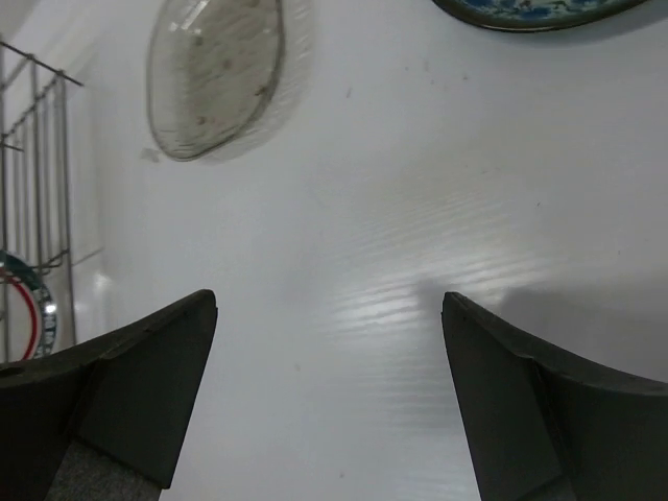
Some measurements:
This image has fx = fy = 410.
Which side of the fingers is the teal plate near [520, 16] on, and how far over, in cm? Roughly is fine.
right 8 cm

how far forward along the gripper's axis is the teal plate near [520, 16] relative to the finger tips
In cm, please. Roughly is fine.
about 10 cm

